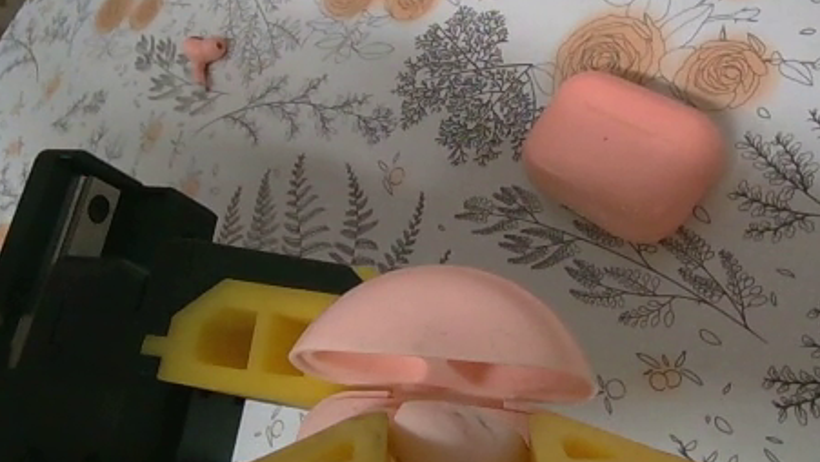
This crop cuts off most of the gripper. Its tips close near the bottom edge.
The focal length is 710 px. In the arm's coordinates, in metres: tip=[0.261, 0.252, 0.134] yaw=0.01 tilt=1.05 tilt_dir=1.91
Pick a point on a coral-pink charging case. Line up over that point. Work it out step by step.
Coral-pink charging case: pixel (448, 348)
Where the gripper would land: (459, 450)
Gap right in the image ≈ -0.001 m
Gap up in the image ≈ 0.014 m
Image right, in the arm's axes = (cos(yaw), sin(yaw)) = (cos(0.01), sin(0.01)) = (1.000, 0.010)
Image up, in the arm's axes = (-sin(yaw), cos(yaw)) = (-0.010, 1.000)
Move = gap right * image right + gap up * image up = -0.001 * (1.000, 0.010) + 0.014 * (-0.010, 1.000) = (-0.001, 0.014) m
Goal = tip + move = (0.261, 0.252) + (-0.001, 0.014) = (0.260, 0.266) m
Distance to move = sqrt((-0.001)^2 + 0.014^2) = 0.014 m
Lined up already (within 0.02 m)? 0.014 < 0.02, so yes
